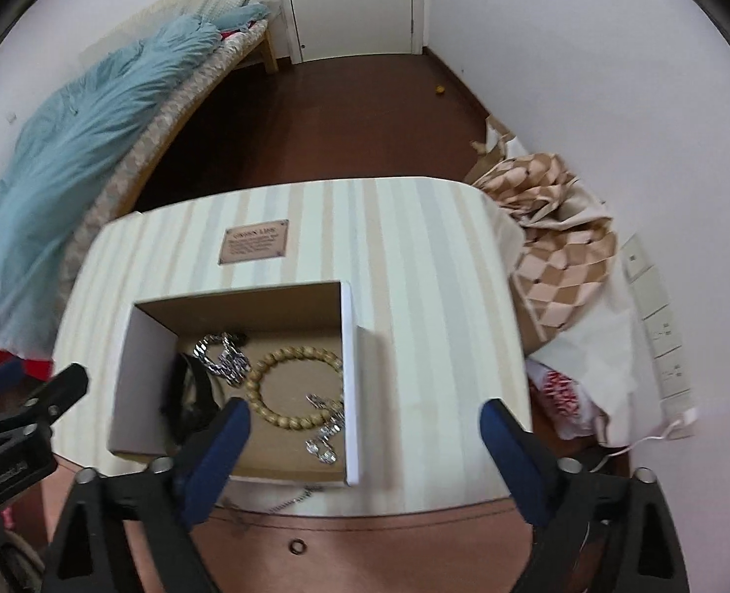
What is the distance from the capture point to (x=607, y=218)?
467mm

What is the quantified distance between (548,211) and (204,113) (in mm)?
1880

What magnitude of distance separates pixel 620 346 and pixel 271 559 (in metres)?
0.695

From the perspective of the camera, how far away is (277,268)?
0.932ft

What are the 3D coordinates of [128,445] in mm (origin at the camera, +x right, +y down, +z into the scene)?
(-180, 109, 157)

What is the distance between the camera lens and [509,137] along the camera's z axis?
726 millimetres

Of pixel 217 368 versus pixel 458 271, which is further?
pixel 458 271

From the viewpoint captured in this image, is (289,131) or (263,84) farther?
(263,84)

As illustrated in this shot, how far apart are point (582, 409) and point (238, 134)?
1.630 metres

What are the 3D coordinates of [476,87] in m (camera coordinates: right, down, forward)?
(0.533, -1.024, 1.147)

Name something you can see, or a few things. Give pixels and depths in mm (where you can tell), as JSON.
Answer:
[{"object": "silver chain", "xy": [222, 360]}, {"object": "wooden bead bracelet", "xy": [295, 384]}, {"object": "small open cardboard tray", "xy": [135, 377], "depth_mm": 185}]

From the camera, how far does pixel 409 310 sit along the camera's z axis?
256mm

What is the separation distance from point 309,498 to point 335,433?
56mm

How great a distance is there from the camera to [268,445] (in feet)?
0.676

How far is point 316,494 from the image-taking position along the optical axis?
0.189 metres

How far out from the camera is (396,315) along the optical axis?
0.835 ft

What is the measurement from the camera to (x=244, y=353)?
0.243 meters

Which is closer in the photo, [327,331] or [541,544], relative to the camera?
[541,544]
